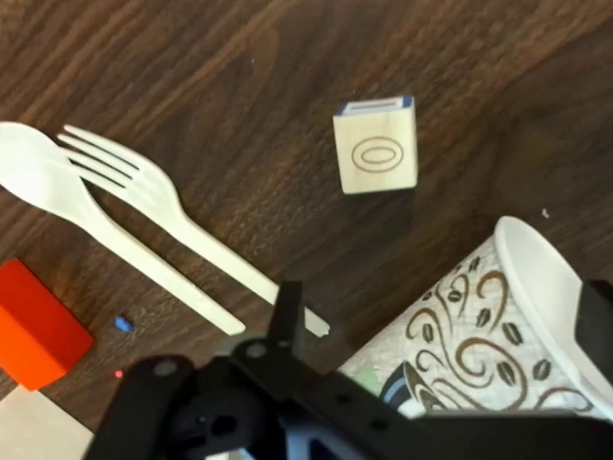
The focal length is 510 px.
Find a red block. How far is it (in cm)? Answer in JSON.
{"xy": [18, 325], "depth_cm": 25.0}
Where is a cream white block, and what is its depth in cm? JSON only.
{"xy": [376, 155], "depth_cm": 19.5}
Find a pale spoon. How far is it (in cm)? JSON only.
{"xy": [108, 232], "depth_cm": 24.5}
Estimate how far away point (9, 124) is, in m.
0.23
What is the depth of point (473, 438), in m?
0.09
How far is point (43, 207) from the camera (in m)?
0.24
